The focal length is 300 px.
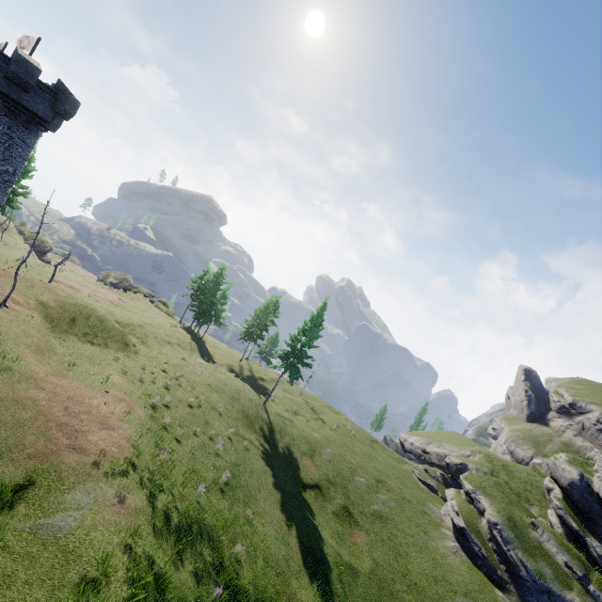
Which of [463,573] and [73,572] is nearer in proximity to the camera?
[73,572]

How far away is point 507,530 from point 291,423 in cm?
2359

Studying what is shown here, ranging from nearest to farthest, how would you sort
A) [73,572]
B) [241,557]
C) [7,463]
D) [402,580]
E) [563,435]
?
[73,572], [7,463], [241,557], [402,580], [563,435]

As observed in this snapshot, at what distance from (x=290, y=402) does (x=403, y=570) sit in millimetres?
25071

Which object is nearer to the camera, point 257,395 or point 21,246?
point 257,395

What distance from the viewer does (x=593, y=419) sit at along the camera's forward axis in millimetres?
51594

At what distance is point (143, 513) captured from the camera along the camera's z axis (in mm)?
12344

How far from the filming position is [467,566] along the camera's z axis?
89.5 ft

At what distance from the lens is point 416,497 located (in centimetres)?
3584

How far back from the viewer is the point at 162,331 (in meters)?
39.5

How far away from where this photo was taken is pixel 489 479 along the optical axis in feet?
116

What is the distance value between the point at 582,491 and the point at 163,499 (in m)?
38.2

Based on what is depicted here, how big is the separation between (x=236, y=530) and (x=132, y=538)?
28.5ft

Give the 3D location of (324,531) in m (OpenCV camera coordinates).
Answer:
(1.87, 18.75, 24.44)

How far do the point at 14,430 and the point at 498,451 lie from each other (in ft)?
223

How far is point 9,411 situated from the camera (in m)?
13.7

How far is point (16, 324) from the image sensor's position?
19.8m

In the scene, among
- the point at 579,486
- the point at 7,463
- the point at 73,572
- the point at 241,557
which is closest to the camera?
the point at 73,572

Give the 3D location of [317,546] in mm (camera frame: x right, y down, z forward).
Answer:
(1208, 17986, 22094)

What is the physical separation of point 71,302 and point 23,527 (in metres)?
22.6

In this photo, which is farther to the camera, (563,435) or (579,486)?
(563,435)

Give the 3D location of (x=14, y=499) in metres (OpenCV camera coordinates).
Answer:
(-10.11, 6.99, 10.62)

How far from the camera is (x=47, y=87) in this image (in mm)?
21719
